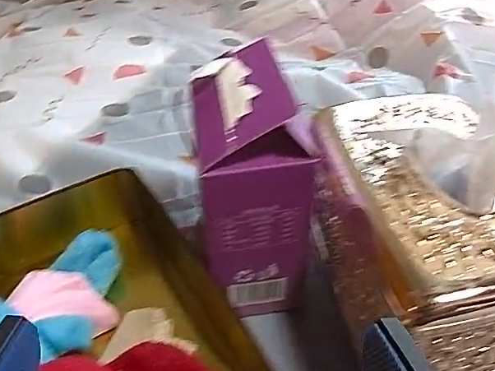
Suppose a toy car drives from the gold tin located at [483, 290] straight to the photo's right side. Does it have to cross the middle of the photo?

no

Would panning the wrist camera slightly right bring the gold tin located at [483, 290] nearer the image centre?

yes

